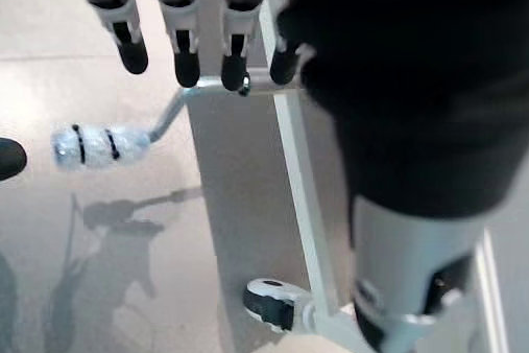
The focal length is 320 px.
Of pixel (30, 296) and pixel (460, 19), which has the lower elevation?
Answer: pixel (30, 296)
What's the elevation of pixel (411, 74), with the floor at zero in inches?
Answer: about 22.2 inches
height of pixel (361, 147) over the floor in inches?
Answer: about 21.9 inches
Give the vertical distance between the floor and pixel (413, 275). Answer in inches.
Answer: about 21.6 inches
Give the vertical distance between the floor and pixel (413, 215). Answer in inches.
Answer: about 21.9 inches
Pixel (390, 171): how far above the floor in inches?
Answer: about 22.0 inches
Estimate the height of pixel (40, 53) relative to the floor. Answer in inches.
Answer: about 0.0 inches
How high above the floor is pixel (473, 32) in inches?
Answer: about 22.7 inches
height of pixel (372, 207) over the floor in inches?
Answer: about 21.6 inches
